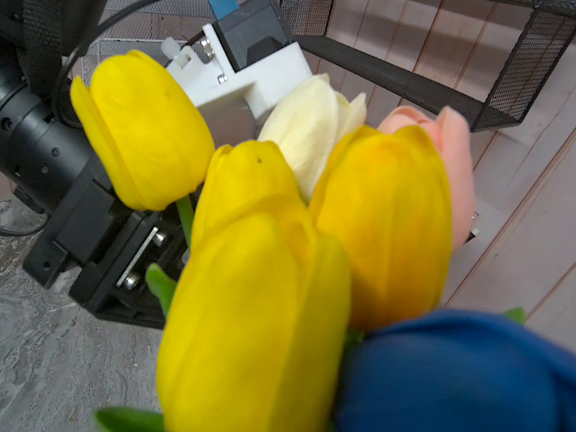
Suppose a robot drags the yellow flower @ [146, 129] a little to the left. Relative to the image, is that away from the centre or toward the centre? away from the centre
Pushing the pink tulip @ [447, 129] rightward: does that bring it nearer the image centre? no
Held up as a printed transparency and seen from its printed side, which side of the pink tulip @ [447, 129] would the yellow tulip @ [249, 172] be on, right or left? left
After turning the image 90 degrees clockwise, is the yellow flower @ [146, 129] below or above the yellow tulip @ [249, 172]? above
